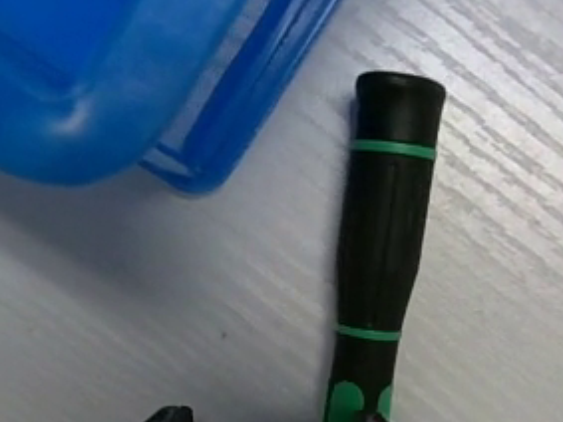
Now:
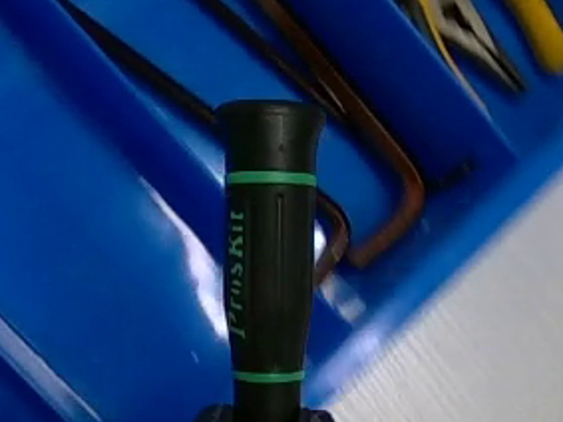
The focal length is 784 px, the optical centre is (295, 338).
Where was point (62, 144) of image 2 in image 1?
out of view
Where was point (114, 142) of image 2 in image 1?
out of view
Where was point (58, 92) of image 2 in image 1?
out of view
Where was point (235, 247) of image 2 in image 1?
moved
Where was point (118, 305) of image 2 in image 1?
out of view
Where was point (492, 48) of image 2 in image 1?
out of view
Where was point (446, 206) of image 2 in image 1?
out of view
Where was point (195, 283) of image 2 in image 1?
out of view
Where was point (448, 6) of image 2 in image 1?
out of view
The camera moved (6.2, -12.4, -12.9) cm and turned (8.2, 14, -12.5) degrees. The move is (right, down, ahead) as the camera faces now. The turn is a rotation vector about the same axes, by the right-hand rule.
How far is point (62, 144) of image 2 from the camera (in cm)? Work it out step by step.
Match in image 1: out of view, so can't triangulate
Depth: about 28.8 cm
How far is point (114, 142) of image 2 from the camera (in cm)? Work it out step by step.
Match in image 1: out of view, so can't triangulate
Depth: about 29.1 cm
